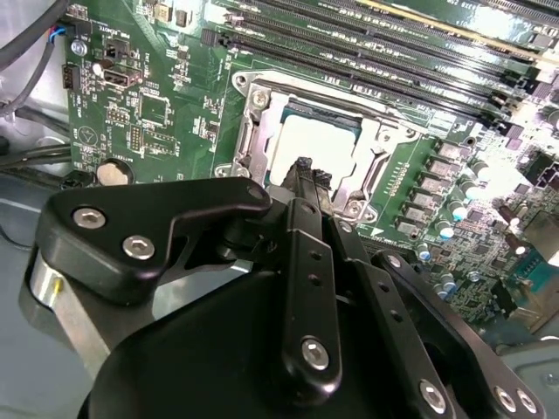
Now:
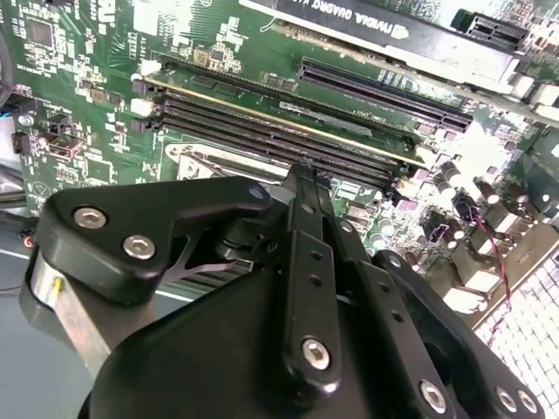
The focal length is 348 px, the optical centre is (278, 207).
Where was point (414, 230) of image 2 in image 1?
[513, 176]
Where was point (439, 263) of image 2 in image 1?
[540, 219]
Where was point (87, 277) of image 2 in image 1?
on the gripper
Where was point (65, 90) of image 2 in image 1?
[125, 9]
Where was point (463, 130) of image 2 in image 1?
out of view
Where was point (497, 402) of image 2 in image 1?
on the gripper
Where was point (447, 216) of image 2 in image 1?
[556, 158]
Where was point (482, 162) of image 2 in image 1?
out of view
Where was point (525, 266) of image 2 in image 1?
out of view
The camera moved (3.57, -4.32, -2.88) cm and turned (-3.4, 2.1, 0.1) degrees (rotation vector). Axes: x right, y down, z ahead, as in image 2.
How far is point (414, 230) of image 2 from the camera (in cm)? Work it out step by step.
Same point in image 1: (513, 176)
Lens distortion: small
With the camera's turn undone = (513, 176) rotated by (3.4, -2.1, -0.1) degrees = (496, 156)
Shift in x = 496 - 414 = 82 px
Pixels from centre = 496 - 278 = 218 px
Depth = (focal length · move right - pixels from centre · move ahead) / shift = (348 · 3.57 - 218 · (-2.88)) / 82 = (1242.36 - (-627.84)) / 82 = 1870.2 / 82 = 22.8 cm
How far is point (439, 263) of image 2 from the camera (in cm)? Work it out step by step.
Same point in image 1: (540, 219)
Lens distortion: small
With the camera's turn undone = (540, 219) rotated by (3.4, -2.1, -0.1) degrees = (520, 198)
Shift in x = 520 - 439 = 81 px
Pixels from centre = 520 - 278 = 242 px
Depth = (focal length · move right - pixels from centre · move ahead) / shift = (348 · 3.57 - 242 · (-2.88)) / 81 = (1242.36 - (-696.96)) / 81 = 1939.32 / 81 = 23.9 cm
